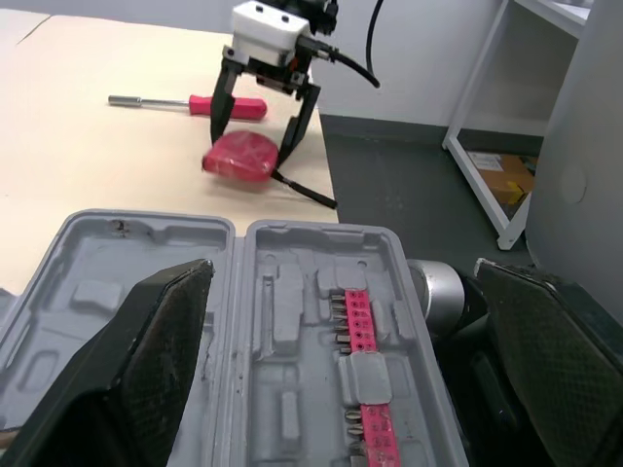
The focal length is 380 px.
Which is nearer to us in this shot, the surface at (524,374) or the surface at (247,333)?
surface at (524,374)

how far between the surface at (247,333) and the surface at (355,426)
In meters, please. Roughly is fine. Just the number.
0.08

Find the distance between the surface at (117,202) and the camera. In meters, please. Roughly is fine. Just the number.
0.31

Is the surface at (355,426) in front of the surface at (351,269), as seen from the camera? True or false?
true

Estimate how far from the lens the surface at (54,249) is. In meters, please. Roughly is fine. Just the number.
0.25

